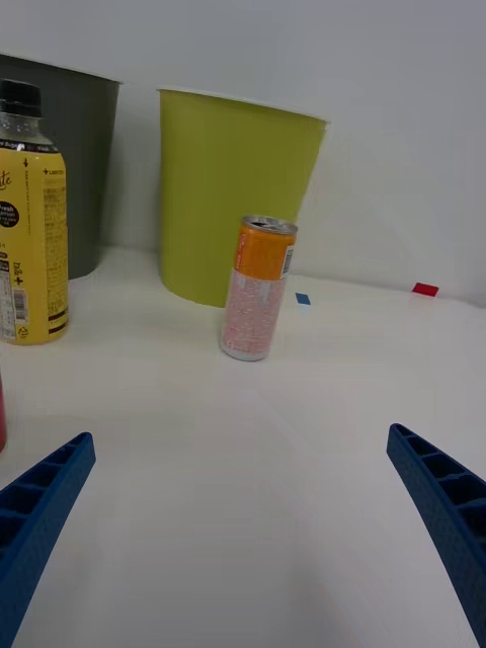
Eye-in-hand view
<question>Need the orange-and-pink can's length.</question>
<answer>14.0 cm.</answer>
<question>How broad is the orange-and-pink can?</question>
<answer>5.0 cm.</answer>
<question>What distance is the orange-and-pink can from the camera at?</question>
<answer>35.9 cm.</answer>
